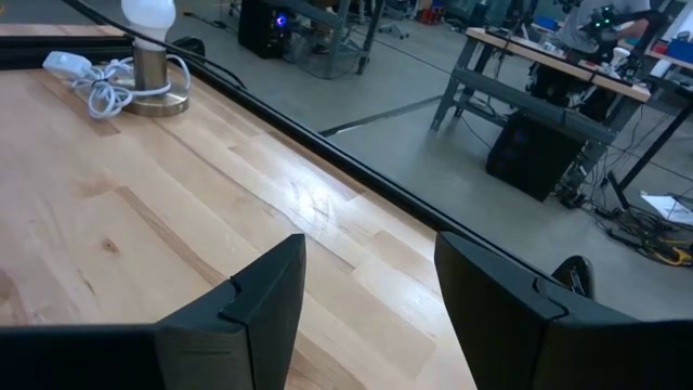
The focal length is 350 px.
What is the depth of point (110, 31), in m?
0.65
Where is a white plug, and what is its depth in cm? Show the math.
Position in the image: (66, 64)
Edge pixels: (48, 56), (86, 72)
Span in the image = √((86 - 48)² + (72 - 56)²) = 41 px
True span ≈ 5.4 cm
Depth = focal length × true span / span in the image = 350 × 5.4 / 41 = 46.1 cm
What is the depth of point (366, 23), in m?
3.77
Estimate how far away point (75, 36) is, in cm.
55.6
